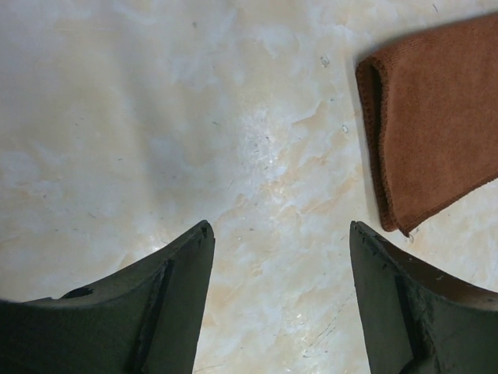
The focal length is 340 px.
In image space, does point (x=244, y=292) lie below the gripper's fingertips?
Yes.
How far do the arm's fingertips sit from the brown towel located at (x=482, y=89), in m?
About 0.240 m.
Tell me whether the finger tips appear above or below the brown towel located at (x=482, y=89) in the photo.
Below.
